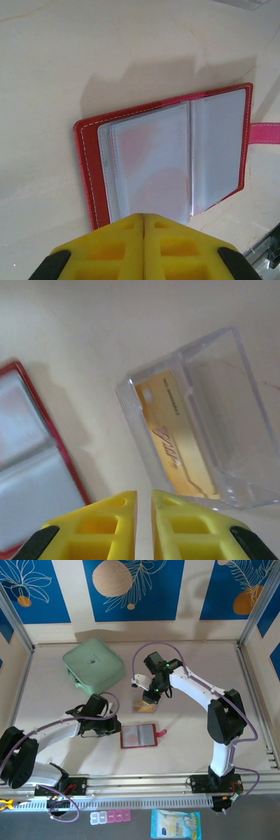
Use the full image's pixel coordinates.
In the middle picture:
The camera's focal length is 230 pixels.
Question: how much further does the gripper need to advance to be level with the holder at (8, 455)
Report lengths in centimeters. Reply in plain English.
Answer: 9.2 cm along the approach axis.

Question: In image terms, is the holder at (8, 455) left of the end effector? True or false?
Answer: true

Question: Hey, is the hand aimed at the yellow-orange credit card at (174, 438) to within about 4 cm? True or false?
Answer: true

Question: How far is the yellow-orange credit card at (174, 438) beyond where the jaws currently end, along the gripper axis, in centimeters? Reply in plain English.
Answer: 6.6 cm.

